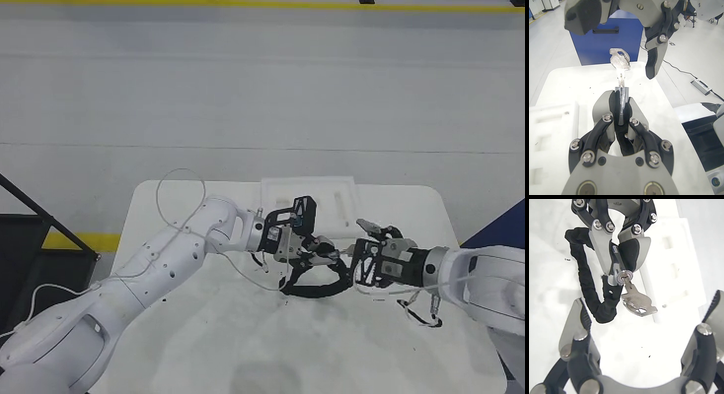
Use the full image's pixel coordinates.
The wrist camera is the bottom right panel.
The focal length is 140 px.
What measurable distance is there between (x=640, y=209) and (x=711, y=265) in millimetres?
1489

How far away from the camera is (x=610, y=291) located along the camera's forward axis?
178mm

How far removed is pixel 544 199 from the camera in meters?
0.347

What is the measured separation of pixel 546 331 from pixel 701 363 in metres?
0.364

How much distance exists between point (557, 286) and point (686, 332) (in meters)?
0.428

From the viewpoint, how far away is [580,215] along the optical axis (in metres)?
0.143

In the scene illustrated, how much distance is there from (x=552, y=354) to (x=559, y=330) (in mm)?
56

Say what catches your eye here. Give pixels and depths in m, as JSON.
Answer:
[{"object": "key", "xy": [637, 302], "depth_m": 0.148}]

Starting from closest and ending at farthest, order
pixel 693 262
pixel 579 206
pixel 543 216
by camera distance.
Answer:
pixel 579 206 → pixel 543 216 → pixel 693 262

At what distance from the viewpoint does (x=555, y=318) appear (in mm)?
355

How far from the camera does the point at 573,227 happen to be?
1.209 feet

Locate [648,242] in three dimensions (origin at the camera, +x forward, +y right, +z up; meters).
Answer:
(0.157, 0.024, 0.061)

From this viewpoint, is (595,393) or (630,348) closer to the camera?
(595,393)

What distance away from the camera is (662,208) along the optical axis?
45.1 cm

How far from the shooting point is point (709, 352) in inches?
2.66

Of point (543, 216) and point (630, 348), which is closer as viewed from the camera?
point (543, 216)

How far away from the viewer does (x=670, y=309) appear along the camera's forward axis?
1.399 feet

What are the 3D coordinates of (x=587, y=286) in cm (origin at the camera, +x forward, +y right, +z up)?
(35.7, -9.4, 2.2)
